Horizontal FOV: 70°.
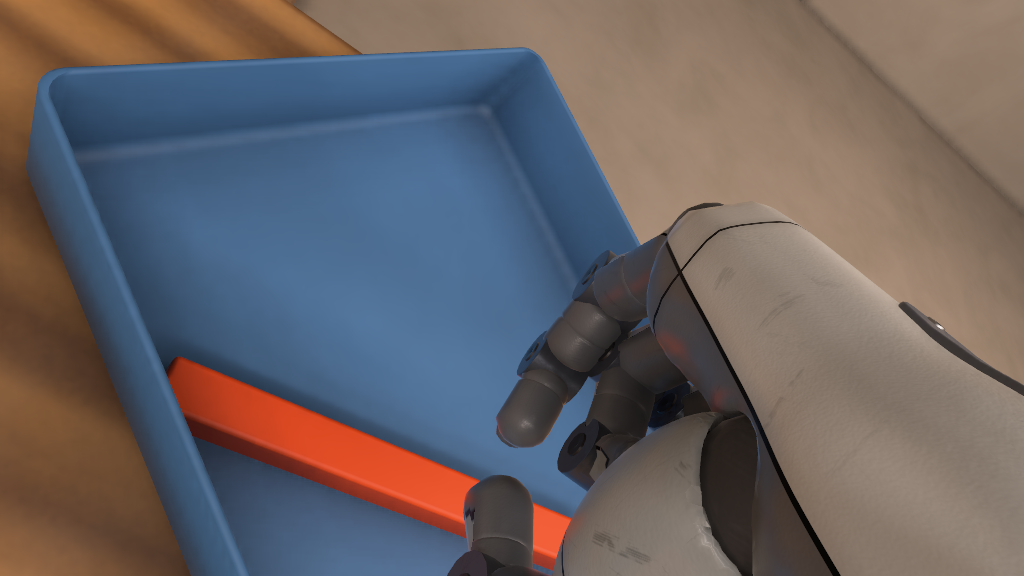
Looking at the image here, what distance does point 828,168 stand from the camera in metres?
2.431

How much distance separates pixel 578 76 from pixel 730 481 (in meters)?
1.821

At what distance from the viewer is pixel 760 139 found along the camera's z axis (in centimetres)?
223.9

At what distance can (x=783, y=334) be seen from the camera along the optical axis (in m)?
0.098

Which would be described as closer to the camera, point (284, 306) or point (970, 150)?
point (284, 306)

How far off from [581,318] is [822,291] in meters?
0.083

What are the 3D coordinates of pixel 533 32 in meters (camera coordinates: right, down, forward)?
(0.052, -0.622, 1.788)

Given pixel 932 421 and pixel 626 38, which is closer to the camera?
pixel 932 421

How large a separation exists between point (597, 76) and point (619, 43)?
7.45 inches

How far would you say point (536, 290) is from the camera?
0.362 metres

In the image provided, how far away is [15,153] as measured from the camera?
0.252 m

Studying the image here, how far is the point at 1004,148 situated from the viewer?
3173 mm

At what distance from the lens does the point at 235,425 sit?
236 mm

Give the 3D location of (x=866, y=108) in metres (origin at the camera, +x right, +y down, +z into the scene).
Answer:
(1.365, -0.691, 2.829)

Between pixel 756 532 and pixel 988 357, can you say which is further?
pixel 988 357

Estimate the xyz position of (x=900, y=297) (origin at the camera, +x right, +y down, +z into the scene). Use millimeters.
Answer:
(1248, 31, 2361)

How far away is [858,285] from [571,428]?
0.244 m

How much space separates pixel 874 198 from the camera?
254.6 centimetres

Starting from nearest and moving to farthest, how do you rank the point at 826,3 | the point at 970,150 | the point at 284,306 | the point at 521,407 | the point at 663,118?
the point at 521,407
the point at 284,306
the point at 663,118
the point at 826,3
the point at 970,150

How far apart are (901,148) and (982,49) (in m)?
0.489

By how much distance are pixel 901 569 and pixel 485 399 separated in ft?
0.839

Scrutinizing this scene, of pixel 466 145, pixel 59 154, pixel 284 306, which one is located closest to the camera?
pixel 59 154

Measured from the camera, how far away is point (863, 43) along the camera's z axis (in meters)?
2.949
